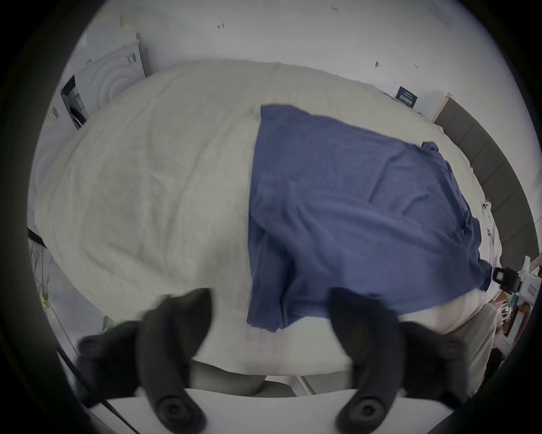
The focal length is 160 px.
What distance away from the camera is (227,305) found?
0.130 meters

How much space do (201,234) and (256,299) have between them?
8.5 cm

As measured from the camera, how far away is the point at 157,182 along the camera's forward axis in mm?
179

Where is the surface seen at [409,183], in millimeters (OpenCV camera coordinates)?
(263, -65, 226)

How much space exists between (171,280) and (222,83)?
1.639 ft

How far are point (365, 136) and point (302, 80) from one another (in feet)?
1.117

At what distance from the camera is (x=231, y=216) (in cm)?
16.9

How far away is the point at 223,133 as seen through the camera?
22.9cm

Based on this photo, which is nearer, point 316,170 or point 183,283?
point 183,283

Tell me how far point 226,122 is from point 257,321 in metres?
0.294

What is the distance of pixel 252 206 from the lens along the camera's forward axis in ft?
0.571

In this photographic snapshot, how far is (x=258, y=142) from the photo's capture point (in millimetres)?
222

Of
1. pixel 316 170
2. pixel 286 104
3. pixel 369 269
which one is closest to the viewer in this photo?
pixel 369 269

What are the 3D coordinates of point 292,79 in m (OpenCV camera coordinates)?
(0.068, -0.456, 0.400)

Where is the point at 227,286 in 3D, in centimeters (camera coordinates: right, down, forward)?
(-4.1, 6.5, 13.8)

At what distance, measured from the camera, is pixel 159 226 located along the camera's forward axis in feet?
0.506

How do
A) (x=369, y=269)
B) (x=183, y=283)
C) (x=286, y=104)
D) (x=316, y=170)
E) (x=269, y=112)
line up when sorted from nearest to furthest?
1. (x=183, y=283)
2. (x=369, y=269)
3. (x=316, y=170)
4. (x=269, y=112)
5. (x=286, y=104)

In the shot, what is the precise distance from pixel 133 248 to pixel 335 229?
0.770ft

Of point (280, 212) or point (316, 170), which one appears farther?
point (316, 170)

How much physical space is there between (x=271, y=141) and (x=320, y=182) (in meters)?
0.098

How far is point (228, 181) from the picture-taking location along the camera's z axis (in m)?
0.188

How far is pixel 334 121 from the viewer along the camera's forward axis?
0.277 m

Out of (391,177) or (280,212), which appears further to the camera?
(391,177)
